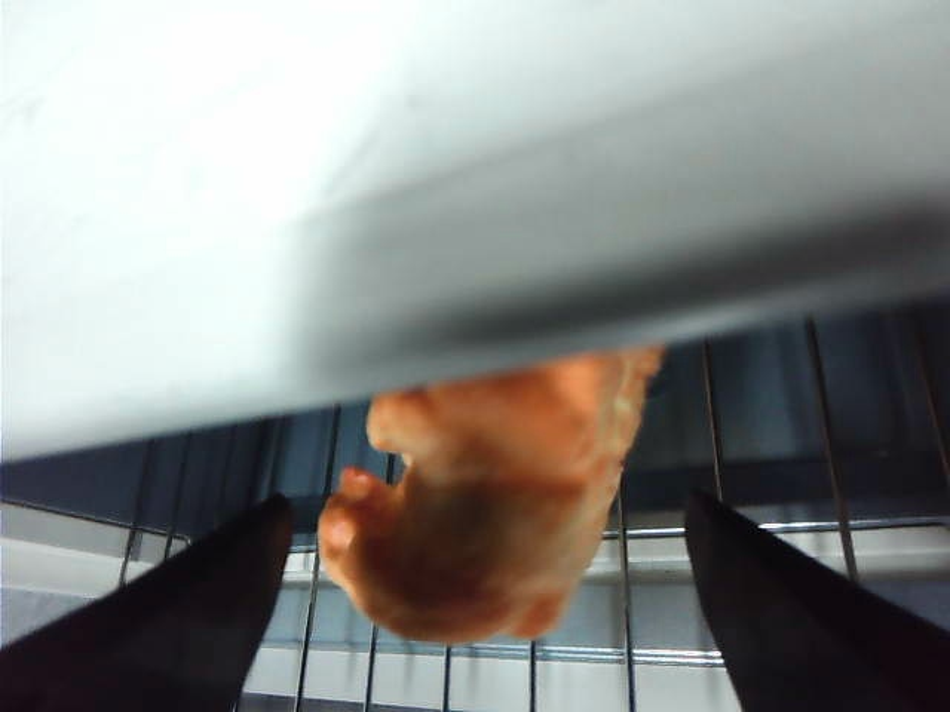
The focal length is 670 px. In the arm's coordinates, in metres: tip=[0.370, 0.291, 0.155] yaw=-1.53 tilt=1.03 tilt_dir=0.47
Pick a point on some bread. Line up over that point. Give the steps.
Bread: at (489, 505)
Spot straight below the gripper: (492, 514)
Error right in the picture ≈ -0.003 m
Error up in the picture ≈ 0.003 m
Picture right, in the arm's axes = (cos(yaw), sin(yaw)) = (cos(-1.53), sin(-1.53)) = (0.041, -0.999)
Picture up, in the arm's axes = (-sin(yaw), cos(yaw)) = (0.999, 0.041)
Move = error right × picture right + error up × picture up = -0.003 × (0.041, -0.999) + 0.003 × (0.999, 0.041) = (0.003, 0.003) m
Goal = tip + move = (0.370, 0.291) + (0.003, 0.003) = (0.373, 0.294) m
Length of the move = √(0.003² + 0.003²) = 0.004 m
Lined up before moving (within 0.02 m)? 0.004 < 0.02, so yes
